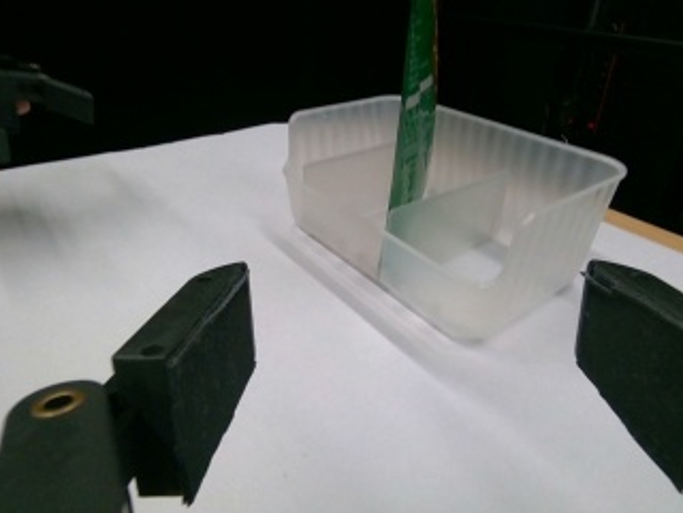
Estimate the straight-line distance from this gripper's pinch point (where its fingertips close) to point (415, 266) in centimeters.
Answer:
17.7

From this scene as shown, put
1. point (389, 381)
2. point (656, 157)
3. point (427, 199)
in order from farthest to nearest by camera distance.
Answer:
1. point (656, 157)
2. point (427, 199)
3. point (389, 381)

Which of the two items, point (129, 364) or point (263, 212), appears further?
point (263, 212)

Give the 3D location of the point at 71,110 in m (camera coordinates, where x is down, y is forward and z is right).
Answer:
(-0.121, 0.397, -0.221)

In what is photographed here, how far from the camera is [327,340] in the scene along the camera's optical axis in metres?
0.29

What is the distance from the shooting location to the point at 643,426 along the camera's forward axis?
7.7 cm

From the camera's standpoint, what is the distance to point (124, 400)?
6.7 cm

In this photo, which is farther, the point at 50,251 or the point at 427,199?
the point at 50,251

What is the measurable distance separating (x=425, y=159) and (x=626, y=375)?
10.67 inches

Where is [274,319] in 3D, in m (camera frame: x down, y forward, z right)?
(0.042, 0.311, -0.044)

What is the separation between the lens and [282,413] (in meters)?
0.25

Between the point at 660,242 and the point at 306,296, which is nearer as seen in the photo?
the point at 306,296

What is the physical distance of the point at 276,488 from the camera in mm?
213

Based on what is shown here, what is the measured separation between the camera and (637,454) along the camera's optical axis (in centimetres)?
21.9

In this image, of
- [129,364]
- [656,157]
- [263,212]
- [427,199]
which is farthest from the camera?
[656,157]

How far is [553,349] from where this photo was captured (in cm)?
28.0

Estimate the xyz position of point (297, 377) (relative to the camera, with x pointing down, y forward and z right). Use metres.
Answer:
(0.069, 0.269, -0.024)

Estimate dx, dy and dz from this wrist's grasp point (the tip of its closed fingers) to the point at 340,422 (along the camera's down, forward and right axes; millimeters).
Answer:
(80, 131, -17)

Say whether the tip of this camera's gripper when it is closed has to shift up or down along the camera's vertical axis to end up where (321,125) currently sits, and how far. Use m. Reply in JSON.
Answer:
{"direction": "up", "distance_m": 0.119}

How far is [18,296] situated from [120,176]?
20.6 centimetres

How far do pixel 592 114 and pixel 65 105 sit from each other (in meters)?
2.05

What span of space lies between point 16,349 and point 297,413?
178 millimetres

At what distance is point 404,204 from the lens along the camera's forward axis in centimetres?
31.9

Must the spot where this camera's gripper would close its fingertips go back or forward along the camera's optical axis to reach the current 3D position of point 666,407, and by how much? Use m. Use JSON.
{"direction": "back", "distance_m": 0.041}

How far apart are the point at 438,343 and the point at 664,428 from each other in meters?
0.22

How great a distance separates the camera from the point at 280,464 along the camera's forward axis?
0.22m

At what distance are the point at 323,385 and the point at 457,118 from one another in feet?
0.82
